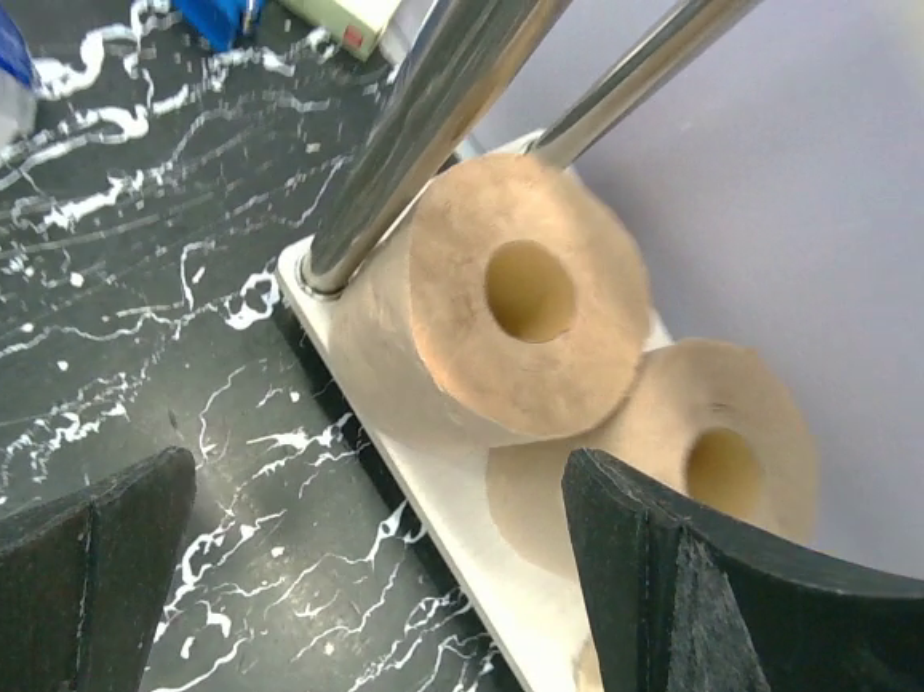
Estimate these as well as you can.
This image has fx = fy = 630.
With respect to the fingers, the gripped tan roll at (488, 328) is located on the right.
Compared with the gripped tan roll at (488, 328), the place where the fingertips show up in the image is lower.
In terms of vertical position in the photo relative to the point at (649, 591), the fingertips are further up.
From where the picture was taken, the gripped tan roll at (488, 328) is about 233 mm away.
